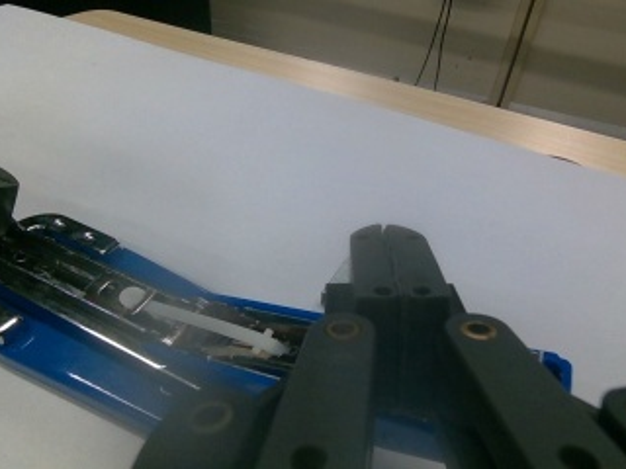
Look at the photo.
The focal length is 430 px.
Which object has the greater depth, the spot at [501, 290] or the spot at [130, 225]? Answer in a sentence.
The spot at [130, 225] is deeper.
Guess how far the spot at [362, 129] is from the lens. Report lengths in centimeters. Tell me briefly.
Estimated at 28.7 centimeters.
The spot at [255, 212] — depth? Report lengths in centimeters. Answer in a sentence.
I'd say 22.3 centimeters.
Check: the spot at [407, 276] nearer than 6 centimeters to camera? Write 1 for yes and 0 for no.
0
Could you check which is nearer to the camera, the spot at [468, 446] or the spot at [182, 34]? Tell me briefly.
Closer: the spot at [468, 446]
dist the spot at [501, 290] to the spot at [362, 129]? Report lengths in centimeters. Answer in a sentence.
That's roughly 14.9 centimeters.
